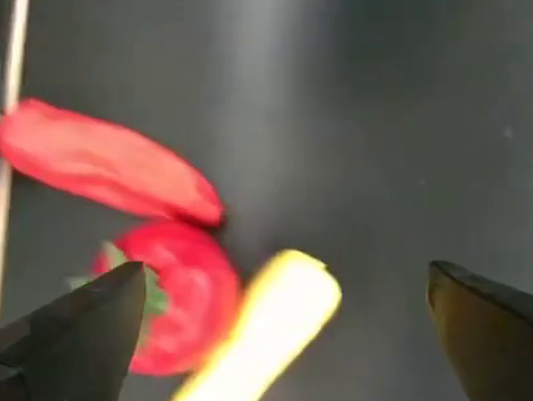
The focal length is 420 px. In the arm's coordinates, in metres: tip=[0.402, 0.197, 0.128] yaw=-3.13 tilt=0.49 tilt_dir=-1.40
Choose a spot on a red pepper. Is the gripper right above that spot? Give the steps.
Red pepper: at (78, 151)
Spot straight below the gripper: (296, 277)
Error right in the image ~ -0.106 m
Error up in the image ~ 0.062 m
Image right, in the arm's axes = (cos(yaw), sin(yaw)) = (cos(-3.13), sin(-3.13)) = (-1.000, -0.012)
Image up, in the arm's axes = (-sin(yaw), cos(yaw)) = (0.012, -1.000)
Move = error right * image right + error up * image up = -0.106 * (-1.000, -0.012) + 0.062 * (0.012, -1.000) = (0.107, -0.061) m
Target = tip + move = (0.402, 0.197) + (0.107, -0.061) = (0.509, 0.136) m
Distance to move = sqrt(0.107**2 + (-0.061)**2) = 0.123 m
Lined up (within 0.02 m)? 0.123 >= 0.02, so no
